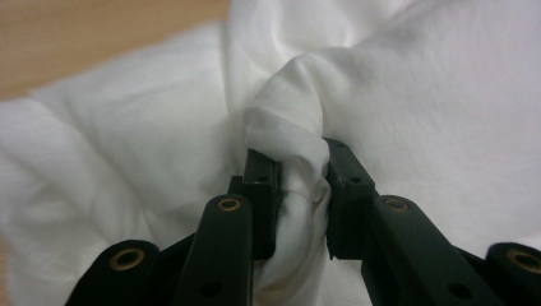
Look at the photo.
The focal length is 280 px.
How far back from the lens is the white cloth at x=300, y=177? 9.2 cm
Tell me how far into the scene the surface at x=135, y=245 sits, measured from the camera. 6.5 cm
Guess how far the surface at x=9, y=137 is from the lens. 12.6 cm
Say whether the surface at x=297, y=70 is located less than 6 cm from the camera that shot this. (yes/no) No
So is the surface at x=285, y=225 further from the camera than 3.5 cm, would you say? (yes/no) Yes
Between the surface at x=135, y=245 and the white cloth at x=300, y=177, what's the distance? 5.2 cm
